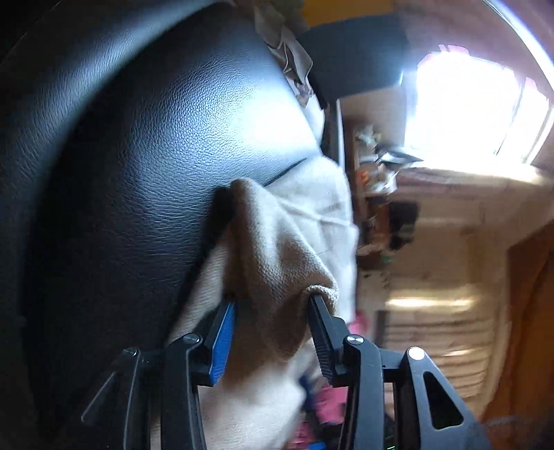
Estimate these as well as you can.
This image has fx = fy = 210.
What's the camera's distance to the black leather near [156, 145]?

9.6 cm or so.

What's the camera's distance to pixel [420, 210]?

206.4 cm or so.

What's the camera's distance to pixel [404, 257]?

255.1 cm or so.

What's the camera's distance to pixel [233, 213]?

14.2 cm or so.

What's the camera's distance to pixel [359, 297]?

260.8 cm or so.

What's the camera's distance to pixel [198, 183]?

12.6 cm or so.

